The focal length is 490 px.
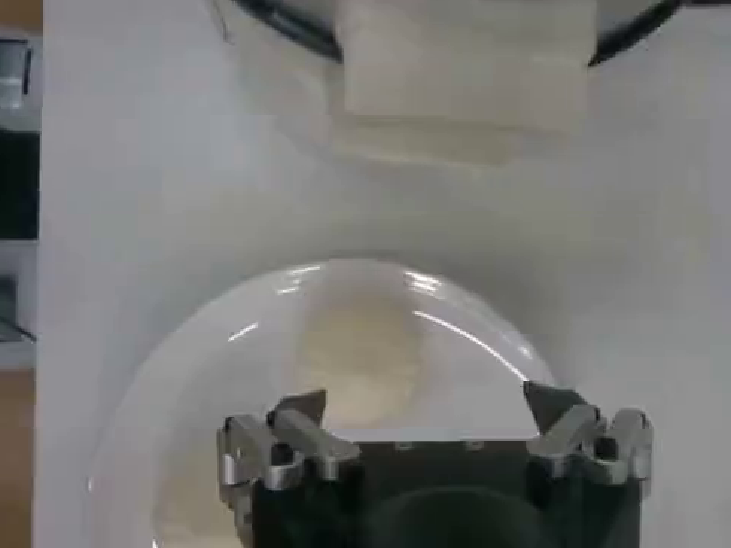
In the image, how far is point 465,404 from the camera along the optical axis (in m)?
0.33

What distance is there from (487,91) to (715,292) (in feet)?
1.01

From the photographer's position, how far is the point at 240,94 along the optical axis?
13.89 inches

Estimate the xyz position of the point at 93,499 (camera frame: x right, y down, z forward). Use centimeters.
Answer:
(-16.2, 13.5, 29.9)

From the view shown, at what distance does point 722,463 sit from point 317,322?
0.32 metres

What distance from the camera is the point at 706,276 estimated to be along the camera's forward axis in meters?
0.35

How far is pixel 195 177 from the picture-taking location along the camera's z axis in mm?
346

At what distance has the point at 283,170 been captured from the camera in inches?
13.72

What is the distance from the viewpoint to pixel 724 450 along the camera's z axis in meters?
0.34

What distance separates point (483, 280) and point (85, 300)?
0.889 ft

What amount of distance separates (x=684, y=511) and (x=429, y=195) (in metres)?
0.30

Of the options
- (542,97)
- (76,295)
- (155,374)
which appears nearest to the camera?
(542,97)

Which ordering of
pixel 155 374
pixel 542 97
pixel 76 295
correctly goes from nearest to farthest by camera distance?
pixel 542 97 → pixel 155 374 → pixel 76 295

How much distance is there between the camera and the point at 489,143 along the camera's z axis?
21.7cm

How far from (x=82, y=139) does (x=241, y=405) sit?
21.2 centimetres

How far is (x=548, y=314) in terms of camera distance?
343 mm

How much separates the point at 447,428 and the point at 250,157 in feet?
0.76

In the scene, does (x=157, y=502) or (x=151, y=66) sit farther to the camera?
(x=151, y=66)

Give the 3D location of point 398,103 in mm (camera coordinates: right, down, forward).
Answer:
(10, -53, 151)

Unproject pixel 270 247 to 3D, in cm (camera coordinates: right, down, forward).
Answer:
(-6.5, -1.8, 34.3)

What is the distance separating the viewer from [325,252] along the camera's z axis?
34.4 centimetres

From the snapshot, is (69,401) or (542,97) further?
(69,401)

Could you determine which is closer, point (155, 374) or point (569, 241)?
point (155, 374)
